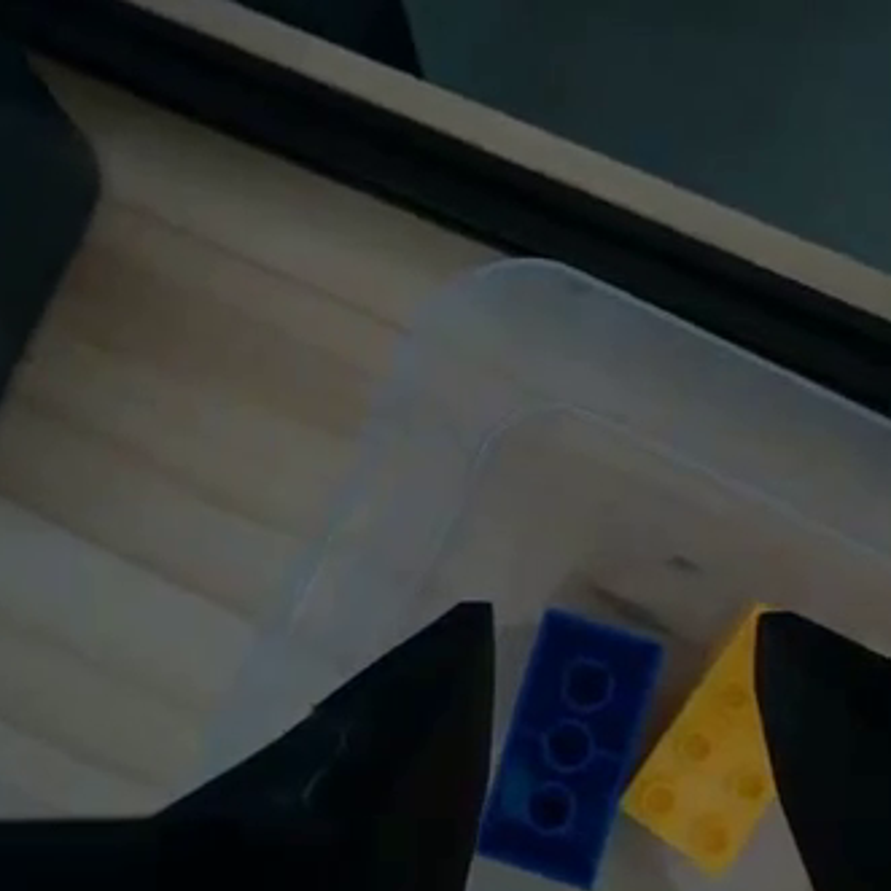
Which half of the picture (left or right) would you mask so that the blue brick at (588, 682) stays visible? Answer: Left
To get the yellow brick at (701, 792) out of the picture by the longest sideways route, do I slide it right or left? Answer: Left
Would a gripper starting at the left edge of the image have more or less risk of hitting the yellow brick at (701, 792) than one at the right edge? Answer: Less
